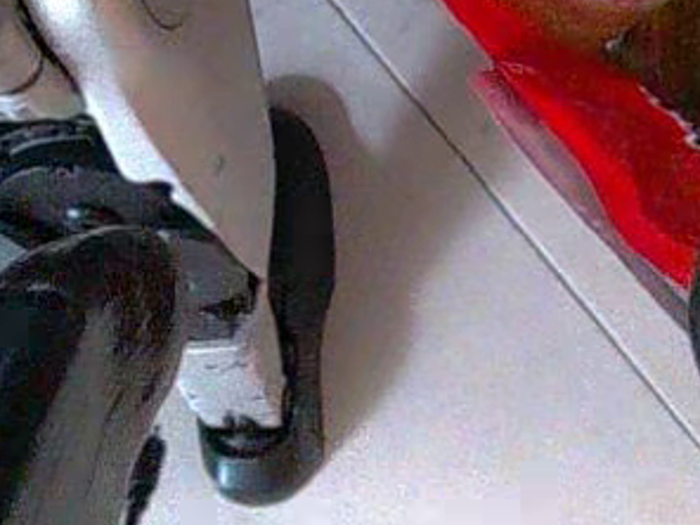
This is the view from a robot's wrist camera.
**How far does the point at column 582, row 308 lie from the point of view of this shot? I need it in millimeters. Return JSON.**
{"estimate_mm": 575}

**Is the point at column 431, row 405 or is the point at column 15, row 344 the farther one from the camera? Return JSON.**
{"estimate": "point at column 431, row 405"}

**From where this photo was taken, how far away is the point at column 161, row 17? I need it in millimeters. Return JSON.**
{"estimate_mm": 213}

**From this vantage point, how far off is the point at column 611, row 377? I need it in millimeters. Return JSON.**
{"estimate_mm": 577}

